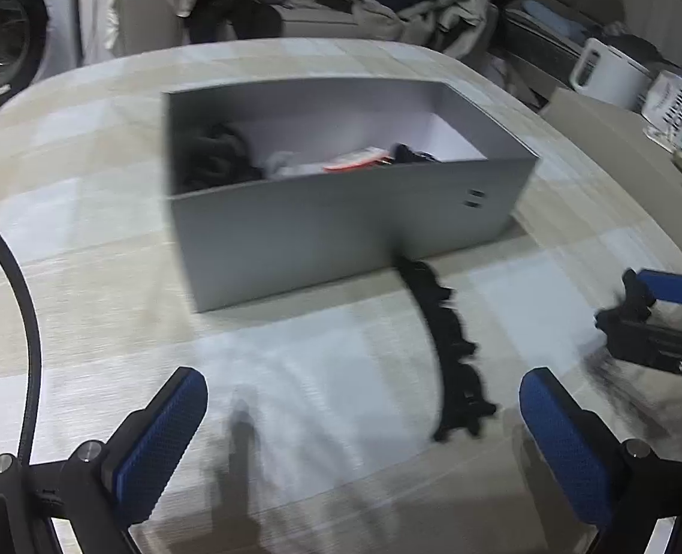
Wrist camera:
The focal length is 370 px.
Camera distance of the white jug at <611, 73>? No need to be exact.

I'd say 63 centimeters.

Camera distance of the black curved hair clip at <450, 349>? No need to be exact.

I'd say 16 centimeters.

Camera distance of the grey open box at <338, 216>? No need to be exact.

I'd say 15 centimeters.

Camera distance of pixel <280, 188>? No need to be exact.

I'd say 12 centimeters.

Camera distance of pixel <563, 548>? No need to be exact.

I'd say 10 centimeters.

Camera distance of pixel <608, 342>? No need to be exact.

I'd say 13 centimeters.

